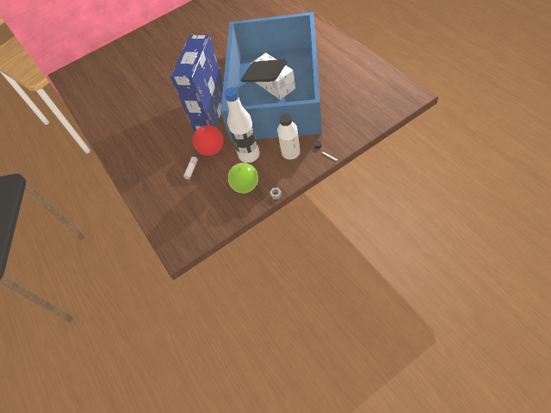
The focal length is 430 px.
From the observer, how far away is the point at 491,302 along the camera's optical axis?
5.109ft

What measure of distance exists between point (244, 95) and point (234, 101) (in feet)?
1.057

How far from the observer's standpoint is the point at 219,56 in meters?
1.435

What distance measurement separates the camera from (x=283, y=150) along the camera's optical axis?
1140 mm

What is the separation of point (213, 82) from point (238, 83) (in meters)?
0.138

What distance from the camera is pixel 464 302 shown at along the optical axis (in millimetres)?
1570

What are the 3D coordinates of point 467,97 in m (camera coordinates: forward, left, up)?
(2.084, -0.929, 0.528)

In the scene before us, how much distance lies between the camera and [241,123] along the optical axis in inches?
41.53

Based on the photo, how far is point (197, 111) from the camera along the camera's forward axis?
1.177 m

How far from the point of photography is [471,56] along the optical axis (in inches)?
87.70

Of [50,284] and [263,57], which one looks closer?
[263,57]

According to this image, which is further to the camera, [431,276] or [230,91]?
[431,276]

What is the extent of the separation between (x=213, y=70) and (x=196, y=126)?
0.162m

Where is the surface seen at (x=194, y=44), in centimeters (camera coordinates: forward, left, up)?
(114.0, 21.6, 43.1)

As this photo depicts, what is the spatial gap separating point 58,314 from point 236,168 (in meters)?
1.069

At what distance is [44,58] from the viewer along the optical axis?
146.4 centimetres

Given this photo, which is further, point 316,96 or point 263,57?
point 263,57

